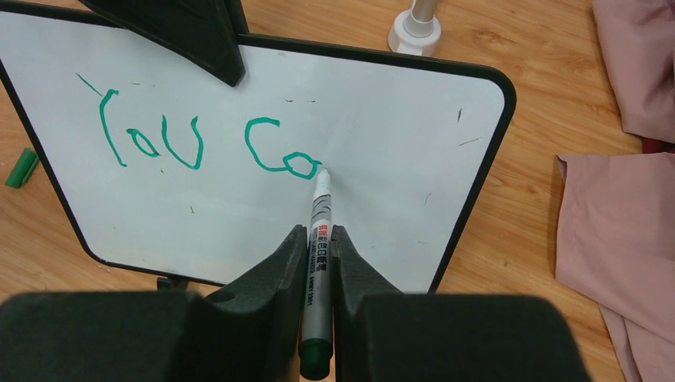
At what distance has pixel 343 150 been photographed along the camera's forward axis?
20.4 cm

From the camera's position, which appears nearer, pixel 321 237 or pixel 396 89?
pixel 321 237

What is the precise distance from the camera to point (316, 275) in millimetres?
118

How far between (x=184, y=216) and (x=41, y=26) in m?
0.136

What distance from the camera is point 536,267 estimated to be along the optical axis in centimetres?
33.5

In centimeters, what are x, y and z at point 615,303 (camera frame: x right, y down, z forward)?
(26.0, 10.6, 31.3)

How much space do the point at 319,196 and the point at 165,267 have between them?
0.615 feet

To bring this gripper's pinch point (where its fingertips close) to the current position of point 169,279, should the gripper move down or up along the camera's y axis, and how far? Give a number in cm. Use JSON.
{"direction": "down", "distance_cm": 5.8}

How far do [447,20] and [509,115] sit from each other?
319mm

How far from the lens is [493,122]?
183 millimetres

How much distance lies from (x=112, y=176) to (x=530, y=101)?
0.430 meters

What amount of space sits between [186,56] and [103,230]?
0.588ft

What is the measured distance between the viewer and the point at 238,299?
0.071m

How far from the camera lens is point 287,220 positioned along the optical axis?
0.242m

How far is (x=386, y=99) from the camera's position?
18.4 cm

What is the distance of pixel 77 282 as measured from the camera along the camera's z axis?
1.041 feet

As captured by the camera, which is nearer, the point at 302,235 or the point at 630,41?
the point at 302,235

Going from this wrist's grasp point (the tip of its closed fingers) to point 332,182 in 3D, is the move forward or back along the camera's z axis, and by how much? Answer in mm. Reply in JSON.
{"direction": "forward", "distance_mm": 69}

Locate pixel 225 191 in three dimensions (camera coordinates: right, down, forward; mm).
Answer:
(-74, 2, 232)

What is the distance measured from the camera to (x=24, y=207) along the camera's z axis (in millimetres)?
341

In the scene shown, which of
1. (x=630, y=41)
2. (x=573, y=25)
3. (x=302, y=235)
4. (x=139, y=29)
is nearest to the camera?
(x=302, y=235)

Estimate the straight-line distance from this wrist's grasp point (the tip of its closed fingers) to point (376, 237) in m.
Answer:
0.102

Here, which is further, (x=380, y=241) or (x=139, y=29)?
(x=380, y=241)

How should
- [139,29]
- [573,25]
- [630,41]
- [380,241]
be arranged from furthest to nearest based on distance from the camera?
[573,25], [630,41], [380,241], [139,29]

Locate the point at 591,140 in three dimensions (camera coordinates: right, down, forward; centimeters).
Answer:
(29.3, -5.6, 38.6)

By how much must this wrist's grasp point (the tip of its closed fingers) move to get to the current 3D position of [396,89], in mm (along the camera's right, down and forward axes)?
(38, -72, 31)

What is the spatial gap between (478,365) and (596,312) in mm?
389
